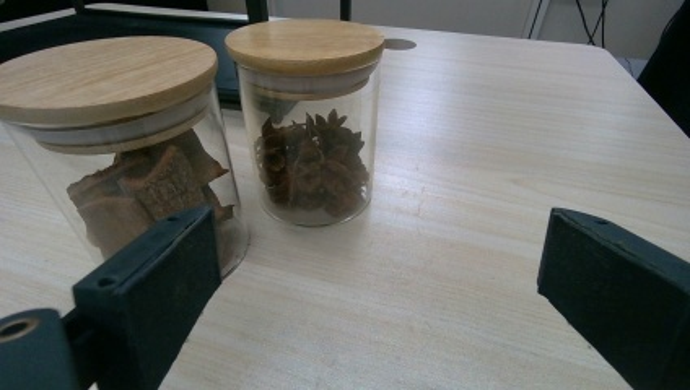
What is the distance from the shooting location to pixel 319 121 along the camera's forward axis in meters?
0.147

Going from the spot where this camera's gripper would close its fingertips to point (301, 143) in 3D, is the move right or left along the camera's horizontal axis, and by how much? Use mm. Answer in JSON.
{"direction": "left", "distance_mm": 27}

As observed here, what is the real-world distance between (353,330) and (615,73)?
39.6 centimetres

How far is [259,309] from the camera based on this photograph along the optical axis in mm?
145

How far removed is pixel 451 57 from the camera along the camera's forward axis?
0.395m

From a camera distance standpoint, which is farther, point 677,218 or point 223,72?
point 223,72

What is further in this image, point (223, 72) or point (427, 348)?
point (223, 72)

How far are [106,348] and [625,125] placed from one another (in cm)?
34.4

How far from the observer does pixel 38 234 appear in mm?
176

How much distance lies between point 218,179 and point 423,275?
3.83 inches

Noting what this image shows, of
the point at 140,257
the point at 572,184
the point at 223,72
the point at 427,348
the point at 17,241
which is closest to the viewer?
the point at 140,257

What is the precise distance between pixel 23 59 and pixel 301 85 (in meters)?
0.092

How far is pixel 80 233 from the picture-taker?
12.4cm

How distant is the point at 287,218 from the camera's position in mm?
181

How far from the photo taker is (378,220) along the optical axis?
18.7 cm

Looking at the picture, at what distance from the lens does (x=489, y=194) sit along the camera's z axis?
8.09 inches

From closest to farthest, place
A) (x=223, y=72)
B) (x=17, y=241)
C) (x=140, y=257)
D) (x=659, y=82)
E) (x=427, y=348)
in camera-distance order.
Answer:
(x=140, y=257) < (x=427, y=348) < (x=17, y=241) < (x=223, y=72) < (x=659, y=82)

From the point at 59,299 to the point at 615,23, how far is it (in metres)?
1.742

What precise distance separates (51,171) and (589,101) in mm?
371

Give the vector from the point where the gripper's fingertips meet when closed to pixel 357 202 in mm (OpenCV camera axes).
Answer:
(-2, -3, 72)

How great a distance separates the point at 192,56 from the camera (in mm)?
123

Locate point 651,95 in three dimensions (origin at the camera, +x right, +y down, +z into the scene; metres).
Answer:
(0.928, -0.303, 1.060)

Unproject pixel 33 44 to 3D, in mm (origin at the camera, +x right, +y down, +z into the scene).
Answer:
(-340, -165, 385)

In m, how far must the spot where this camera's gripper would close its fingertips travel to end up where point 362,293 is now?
0.054

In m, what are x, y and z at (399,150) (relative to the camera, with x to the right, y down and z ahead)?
(0.038, -0.031, 0.241)

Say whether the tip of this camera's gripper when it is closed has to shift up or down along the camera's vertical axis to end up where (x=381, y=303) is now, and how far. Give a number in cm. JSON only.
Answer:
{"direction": "down", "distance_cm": 3.9}

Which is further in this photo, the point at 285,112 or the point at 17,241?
the point at 17,241
